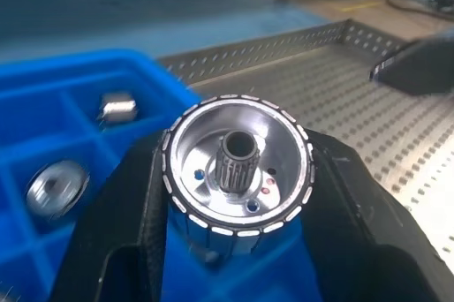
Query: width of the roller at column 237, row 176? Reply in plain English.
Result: The roller at column 237, row 176 is roughly 3.4 centimeters across.
